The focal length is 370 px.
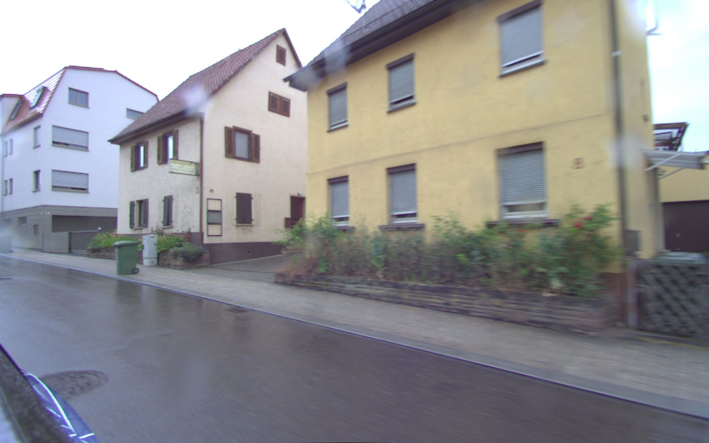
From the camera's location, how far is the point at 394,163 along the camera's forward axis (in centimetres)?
834

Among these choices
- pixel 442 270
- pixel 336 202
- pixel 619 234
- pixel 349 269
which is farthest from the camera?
pixel 336 202

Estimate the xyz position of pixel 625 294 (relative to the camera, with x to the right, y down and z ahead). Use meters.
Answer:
(3.87, 1.01, 5.17)

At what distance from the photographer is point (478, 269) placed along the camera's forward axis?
633 centimetres

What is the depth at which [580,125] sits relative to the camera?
5.76 m

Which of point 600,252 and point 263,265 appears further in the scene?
point 263,265

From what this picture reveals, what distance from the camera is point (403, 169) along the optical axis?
26.9 ft

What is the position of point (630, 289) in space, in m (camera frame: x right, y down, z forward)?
(4.08, 0.98, 5.34)

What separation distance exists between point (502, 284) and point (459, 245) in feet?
3.16

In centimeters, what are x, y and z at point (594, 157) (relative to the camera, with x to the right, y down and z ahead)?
(376, -94, 565)

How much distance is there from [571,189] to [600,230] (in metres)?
0.89

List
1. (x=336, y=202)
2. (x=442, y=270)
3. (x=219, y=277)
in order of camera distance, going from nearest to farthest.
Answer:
(x=442, y=270), (x=336, y=202), (x=219, y=277)

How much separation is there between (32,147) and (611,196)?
31.8m

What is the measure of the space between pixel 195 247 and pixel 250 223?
108 inches

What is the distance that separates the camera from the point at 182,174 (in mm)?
13832

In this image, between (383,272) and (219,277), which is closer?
(383,272)

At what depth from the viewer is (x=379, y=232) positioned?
813cm

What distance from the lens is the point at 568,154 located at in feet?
19.3

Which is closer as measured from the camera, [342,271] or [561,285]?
[561,285]

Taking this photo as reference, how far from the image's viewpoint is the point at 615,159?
5463mm

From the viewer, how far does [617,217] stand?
15.8 feet

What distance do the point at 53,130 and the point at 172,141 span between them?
50.0ft

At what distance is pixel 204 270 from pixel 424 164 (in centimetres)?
888
